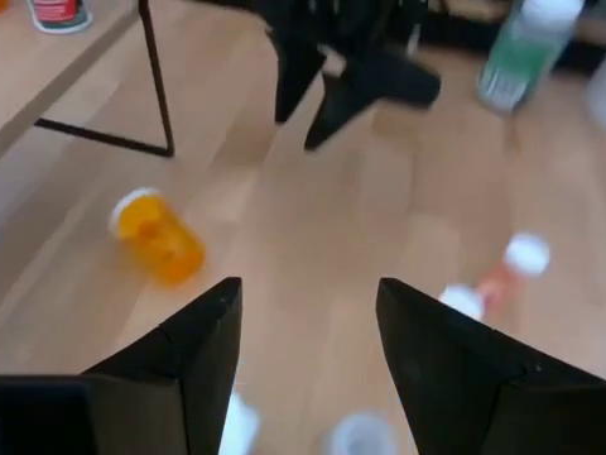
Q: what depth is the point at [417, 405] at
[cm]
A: 8.5
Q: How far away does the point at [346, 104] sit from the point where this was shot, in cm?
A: 31.2
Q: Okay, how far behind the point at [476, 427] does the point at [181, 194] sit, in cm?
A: 31.4
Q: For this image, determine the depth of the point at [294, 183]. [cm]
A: 41.1
